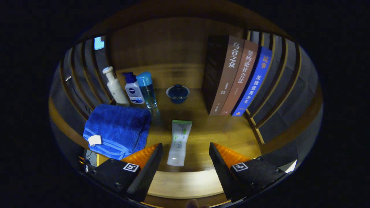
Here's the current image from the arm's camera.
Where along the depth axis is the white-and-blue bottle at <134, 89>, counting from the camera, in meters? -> 0.262
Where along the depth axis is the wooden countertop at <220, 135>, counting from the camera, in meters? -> 0.247
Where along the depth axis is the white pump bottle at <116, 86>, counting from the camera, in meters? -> 0.226
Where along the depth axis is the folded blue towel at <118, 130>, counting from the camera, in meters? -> 0.170
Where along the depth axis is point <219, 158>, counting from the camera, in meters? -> 0.093
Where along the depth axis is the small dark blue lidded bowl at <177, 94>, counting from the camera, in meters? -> 0.301
